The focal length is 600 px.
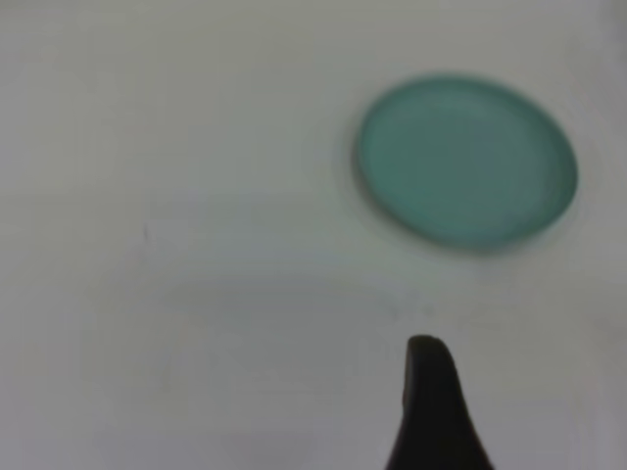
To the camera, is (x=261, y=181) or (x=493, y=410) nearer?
(x=493, y=410)

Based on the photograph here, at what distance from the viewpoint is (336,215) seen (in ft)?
1.678

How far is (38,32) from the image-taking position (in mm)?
584

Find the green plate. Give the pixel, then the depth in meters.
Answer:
(467, 161), 0.553 meters

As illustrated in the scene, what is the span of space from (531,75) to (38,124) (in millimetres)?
474

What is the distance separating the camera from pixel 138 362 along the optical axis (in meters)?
0.433

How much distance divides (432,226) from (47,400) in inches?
12.69

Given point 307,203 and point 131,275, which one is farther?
point 307,203

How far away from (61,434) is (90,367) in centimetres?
4.7

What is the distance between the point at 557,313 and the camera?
0.485 m

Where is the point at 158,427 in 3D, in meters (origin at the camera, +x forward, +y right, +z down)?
(0.412, -0.110, 0.127)

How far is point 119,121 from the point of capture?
21.23 inches

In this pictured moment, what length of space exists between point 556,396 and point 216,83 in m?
0.402

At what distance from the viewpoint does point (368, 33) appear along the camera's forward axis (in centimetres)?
62.3

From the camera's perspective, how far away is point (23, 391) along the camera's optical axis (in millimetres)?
416

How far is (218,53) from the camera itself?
0.592 meters

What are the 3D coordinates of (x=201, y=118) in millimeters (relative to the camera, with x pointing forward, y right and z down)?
(550, -109, -113)

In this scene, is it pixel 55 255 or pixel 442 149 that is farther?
pixel 442 149
